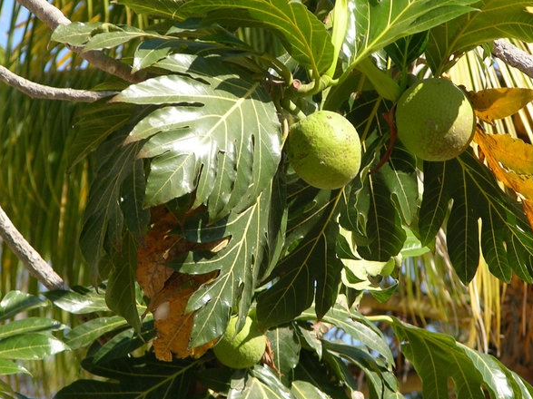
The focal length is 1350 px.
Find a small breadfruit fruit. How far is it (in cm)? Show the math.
Pixel: (435, 120)
Edges: (423, 81), (447, 159)
Apparent span = √((447 − 423)² + (159 − 81)²) = 82 px
Real span ≈ 11.2 cm
Distance = focal length × real span ÷ apparent span = 1350 × 11.2 ÷ 82 = 184.4 cm
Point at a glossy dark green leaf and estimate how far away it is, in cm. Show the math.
Pixel: (232, 262)
Edges: (191, 344), (276, 180)
Apparent span = √((276 − 191)² + (344 − 180)²) = 185 px
Real span ≈ 25.5 cm
Distance = focal length × real span ÷ apparent span = 1350 × 25.5 ÷ 185 = 186.1 cm
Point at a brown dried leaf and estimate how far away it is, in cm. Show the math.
Pixel: (169, 287)
Edges: (158, 209), (180, 357)
Apparent span = √((180 − 158)² + (357 − 209)²) = 150 px
Real span ≈ 22.4 cm
Distance = focal length × real span ÷ apparent span = 1350 × 22.4 ÷ 150 = 201.6 cm
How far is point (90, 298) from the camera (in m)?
2.470
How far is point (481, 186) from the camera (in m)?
2.051
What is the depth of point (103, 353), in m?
2.458
